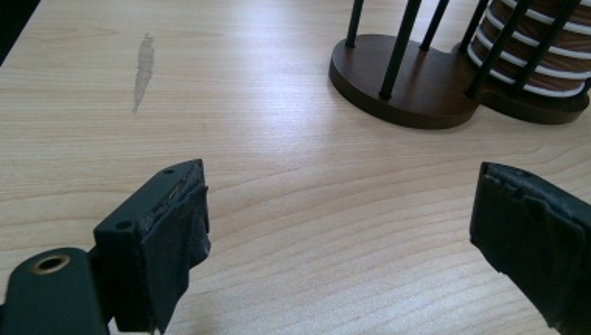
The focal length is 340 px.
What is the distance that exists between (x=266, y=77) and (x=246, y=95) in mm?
27

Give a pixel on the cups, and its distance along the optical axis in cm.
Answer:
[566,53], 20.7 cm

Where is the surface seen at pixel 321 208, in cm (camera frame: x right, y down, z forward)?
(1.2, 1.9, 15.5)

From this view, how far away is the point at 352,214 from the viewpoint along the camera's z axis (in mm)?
154

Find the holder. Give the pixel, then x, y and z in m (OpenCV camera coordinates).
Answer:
(405, 81), at (0.074, -0.058, 0.226)

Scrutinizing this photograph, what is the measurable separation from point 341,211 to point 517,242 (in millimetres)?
83

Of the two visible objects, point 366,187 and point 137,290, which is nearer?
point 137,290

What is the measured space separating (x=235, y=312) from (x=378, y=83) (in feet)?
0.543

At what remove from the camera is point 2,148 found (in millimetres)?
155

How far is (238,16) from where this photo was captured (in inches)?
11.53

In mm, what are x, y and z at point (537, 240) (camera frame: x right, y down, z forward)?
(54, 16, 72)

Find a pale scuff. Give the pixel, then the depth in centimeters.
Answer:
[142,64], 21.9 centimeters

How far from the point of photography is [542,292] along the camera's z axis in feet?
0.234

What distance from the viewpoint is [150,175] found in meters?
0.155

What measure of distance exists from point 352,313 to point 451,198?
0.280ft

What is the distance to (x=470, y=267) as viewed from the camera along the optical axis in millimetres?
141

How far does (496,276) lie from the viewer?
0.140m

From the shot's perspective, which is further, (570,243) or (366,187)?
(366,187)

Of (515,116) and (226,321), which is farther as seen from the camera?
(515,116)

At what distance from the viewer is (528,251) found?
75 millimetres
